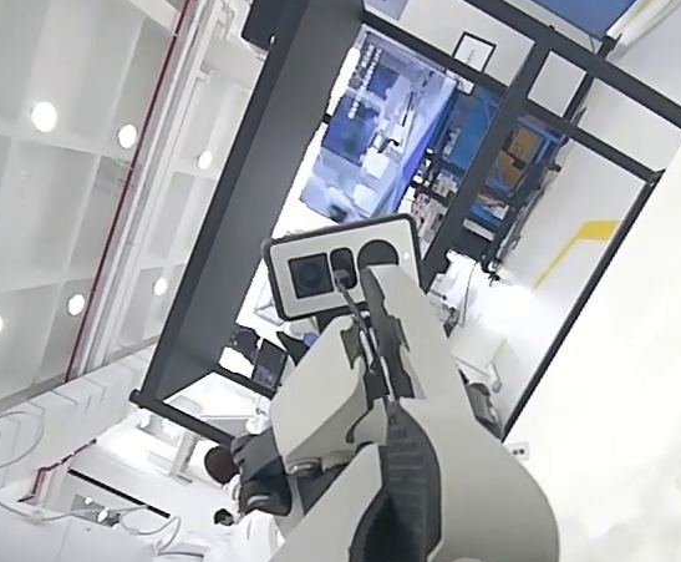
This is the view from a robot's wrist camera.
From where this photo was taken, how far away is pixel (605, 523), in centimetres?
Roughly 31.7 cm from the viewpoint.
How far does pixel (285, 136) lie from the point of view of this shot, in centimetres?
I'd estimate 95.7 cm.
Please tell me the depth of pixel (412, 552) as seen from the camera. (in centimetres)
I'd say 9.6 cm.
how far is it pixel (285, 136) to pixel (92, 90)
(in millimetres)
roughly 3320 mm
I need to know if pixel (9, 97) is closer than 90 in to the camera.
no
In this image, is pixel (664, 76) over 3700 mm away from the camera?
no
